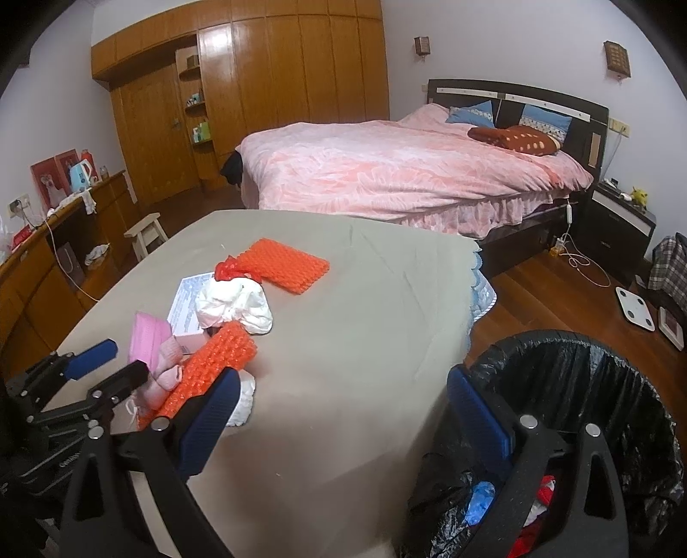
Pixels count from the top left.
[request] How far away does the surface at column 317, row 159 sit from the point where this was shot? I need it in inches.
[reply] 27 in.
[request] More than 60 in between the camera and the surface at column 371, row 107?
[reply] Yes.
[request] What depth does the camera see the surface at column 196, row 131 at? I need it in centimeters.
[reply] Looks like 227 cm.
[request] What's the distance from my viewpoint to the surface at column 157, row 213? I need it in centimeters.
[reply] The surface at column 157, row 213 sits about 151 cm away.
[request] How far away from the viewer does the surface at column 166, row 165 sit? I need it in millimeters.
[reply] The camera is 2611 mm from the surface at column 166, row 165.
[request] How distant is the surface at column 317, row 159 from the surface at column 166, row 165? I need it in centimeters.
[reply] My estimate is 325 cm.
